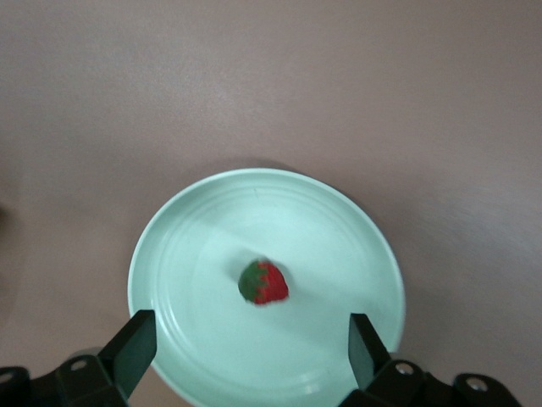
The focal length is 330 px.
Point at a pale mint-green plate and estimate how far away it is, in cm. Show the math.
Position in the image: (230, 352)
Edges: (128, 287), (402, 287)
Size in pixels = 402 - 128 = 274 px
Real size ~ 19.8 cm
Distance from the camera = focal length * real size / size in pixels = 330 * 19.8 / 274 = 23.8 cm
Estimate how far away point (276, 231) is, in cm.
24.2
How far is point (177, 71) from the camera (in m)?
0.24
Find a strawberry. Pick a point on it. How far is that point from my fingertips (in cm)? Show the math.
Where the fingertips would meet: at (253, 331), depth ~ 16.4 cm
Strawberry: at (262, 284), depth ~ 22.7 cm
Forward = object depth - fingertip depth = 22.7 - 16.4 = 6.3 cm
Right of the fingertips ~ 0.3 cm
Down from the fingertips ~ -0.9 cm
Straight-line distance = sqrt(forward**2 + right**2 + down**2) = sqrt(6.3**2 + 0.3**2 + (-0.9)**2) = 6.4 cm
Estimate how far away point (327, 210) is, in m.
0.23
